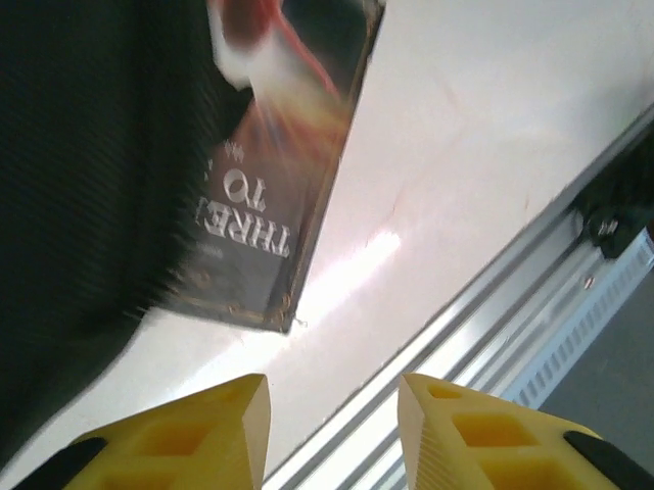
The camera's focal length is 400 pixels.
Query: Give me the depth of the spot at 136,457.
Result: ~5.9 cm
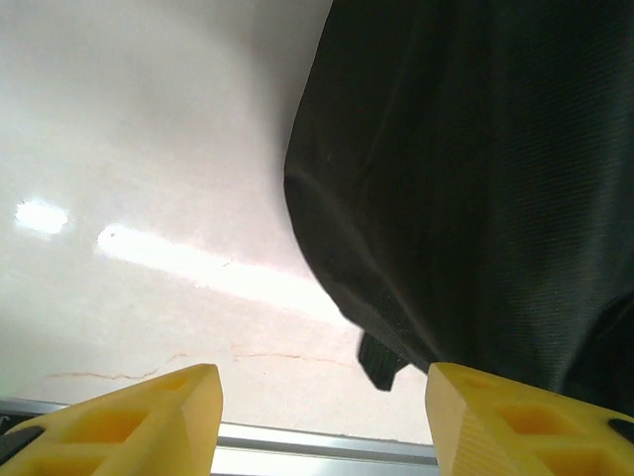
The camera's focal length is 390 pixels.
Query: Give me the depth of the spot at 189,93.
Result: ~16.1 cm
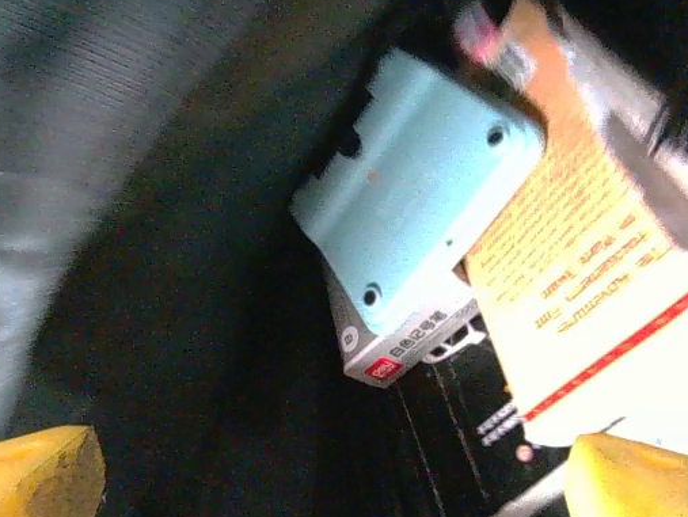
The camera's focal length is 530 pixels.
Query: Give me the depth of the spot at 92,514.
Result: ~9.1 cm
